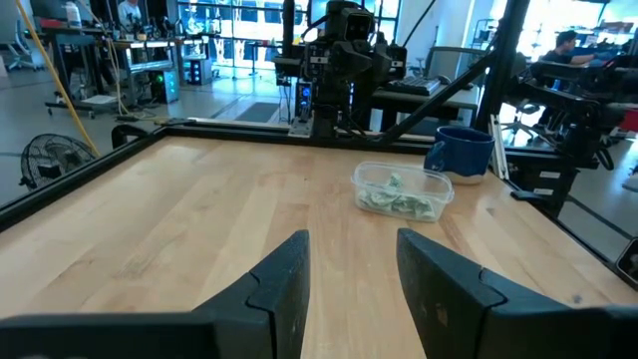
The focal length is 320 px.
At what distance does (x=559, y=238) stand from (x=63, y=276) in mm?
585

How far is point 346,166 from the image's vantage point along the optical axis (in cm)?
63.6

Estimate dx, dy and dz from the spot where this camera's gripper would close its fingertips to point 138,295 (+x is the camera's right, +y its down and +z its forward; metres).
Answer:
(-0.180, 0.085, 0.186)

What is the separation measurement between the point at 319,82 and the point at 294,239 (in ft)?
2.057

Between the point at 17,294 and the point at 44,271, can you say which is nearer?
the point at 17,294

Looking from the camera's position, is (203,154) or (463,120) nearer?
(203,154)

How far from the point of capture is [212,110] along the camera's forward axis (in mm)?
4225

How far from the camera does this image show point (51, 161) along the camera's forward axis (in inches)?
60.46

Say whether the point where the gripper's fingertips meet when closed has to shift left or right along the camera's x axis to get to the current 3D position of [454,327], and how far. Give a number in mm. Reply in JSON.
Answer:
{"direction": "right", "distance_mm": 19}

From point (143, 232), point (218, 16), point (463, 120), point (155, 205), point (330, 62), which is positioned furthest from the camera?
point (218, 16)

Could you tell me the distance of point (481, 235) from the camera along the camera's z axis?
425 mm

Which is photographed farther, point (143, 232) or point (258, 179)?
point (258, 179)

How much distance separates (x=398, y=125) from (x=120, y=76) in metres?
4.701

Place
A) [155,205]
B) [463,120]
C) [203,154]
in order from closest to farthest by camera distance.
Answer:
[155,205] → [203,154] → [463,120]

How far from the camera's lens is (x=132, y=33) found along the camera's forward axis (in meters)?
4.148

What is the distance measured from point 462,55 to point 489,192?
2.411m

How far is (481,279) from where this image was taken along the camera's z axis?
2.70 inches

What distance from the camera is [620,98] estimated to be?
651mm

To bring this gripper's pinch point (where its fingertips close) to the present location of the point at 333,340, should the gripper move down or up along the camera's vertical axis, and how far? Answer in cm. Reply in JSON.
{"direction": "down", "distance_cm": 11.2}

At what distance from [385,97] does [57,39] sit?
439.2 centimetres

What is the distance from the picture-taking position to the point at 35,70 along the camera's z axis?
5.037 metres

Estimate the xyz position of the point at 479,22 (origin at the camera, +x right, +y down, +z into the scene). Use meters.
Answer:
(1.882, -1.906, 3.800)

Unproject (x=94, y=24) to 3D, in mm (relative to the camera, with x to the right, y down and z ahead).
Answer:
(-2760, -1921, 3872)

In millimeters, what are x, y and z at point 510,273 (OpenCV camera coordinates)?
(211, 101, 356)

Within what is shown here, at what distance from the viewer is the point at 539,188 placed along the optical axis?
735mm

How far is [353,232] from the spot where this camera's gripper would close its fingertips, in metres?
0.310

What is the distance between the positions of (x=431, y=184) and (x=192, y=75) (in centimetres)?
495.7
